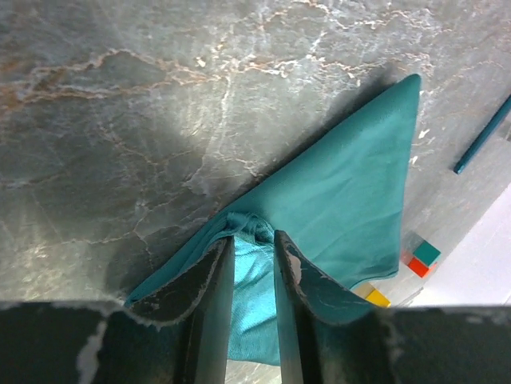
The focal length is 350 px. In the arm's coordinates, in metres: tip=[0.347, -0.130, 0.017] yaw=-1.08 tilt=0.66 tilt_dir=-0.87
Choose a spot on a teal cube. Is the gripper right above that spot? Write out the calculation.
Teal cube: pixel (425, 252)
Where the gripper would land: (248, 232)
Offset right in the image: about 0.294 m
Offset up in the image: about -0.260 m
Image right, in the arm's axes = (cos(yaw), sin(yaw)) = (cos(-1.08), sin(-1.08)) = (0.471, -0.882)
Image up, in the arm's axes = (-sin(yaw), cos(yaw)) = (0.882, 0.471)
Move = offset right * image right + offset up * image up = 0.294 * (0.471, -0.882) + (-0.260) * (0.882, 0.471) = (-0.091, -0.382) m
Goal = tip + move = (0.347, -0.130) + (-0.091, -0.382) = (0.256, -0.512) m
Distance to move = sqrt((-0.091)^2 + (-0.382)^2) = 0.393 m
Lined up (within 0.02 m)? 0.393 >= 0.02, so no
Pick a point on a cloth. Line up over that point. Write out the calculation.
Cloth: pixel (329, 199)
Where the gripper would land: (248, 232)
Offset right in the image: about 0.055 m
Offset up in the image: about -0.014 m, ignoring height (the point only appears above the landing spot because of the viewpoint)
Image right, in the arm's axes = (cos(yaw), sin(yaw)) = (cos(-1.08), sin(-1.08)) = (0.471, -0.882)
Image up, in the arm's axes = (-sin(yaw), cos(yaw)) = (0.882, 0.471)
Move = offset right * image right + offset up * image up = 0.055 * (0.471, -0.882) + (-0.014) * (0.882, 0.471) = (0.014, -0.055) m
Goal = tip + move = (0.347, -0.130) + (0.014, -0.055) = (0.361, -0.185) m
Distance to move = sqrt(0.014^2 + (-0.055)^2) = 0.057 m
Lined up before the move (within 0.02 m)? 0.057 >= 0.02, so no
